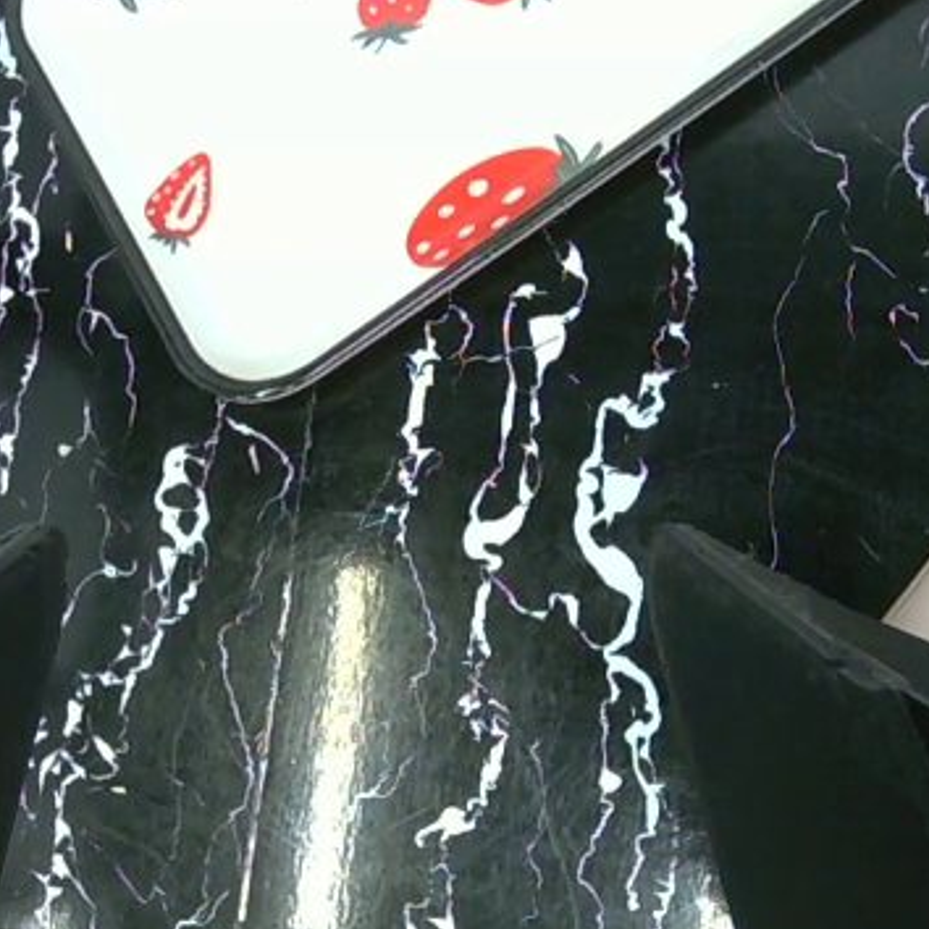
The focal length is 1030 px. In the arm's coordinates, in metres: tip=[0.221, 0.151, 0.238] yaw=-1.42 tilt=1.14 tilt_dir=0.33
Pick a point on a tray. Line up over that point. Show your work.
Tray: at (303, 116)
Where the gripper would land: (599, 616)
Error right in the image ≈ -0.107 m
Error up in the image ≈ 0.205 m
Image right, in the arm's axes = (cos(yaw), sin(yaw)) = (cos(-1.42), sin(-1.42)) = (0.150, -0.989)
Image up, in the arm's axes = (-sin(yaw), cos(yaw)) = (0.989, 0.150)
Move = error right × image right + error up × image up = -0.107 × (0.150, -0.989) + 0.205 × (0.989, 0.150) = (0.187, 0.137) m
New position = tip + move = (0.221, 0.151) + (0.187, 0.137) = (0.408, 0.288) m
Distance to move = √(0.187² + 0.137²) = 0.232 m
Lined up before moving (within 0.02 m)? 0.232 ≥ 0.02, so no
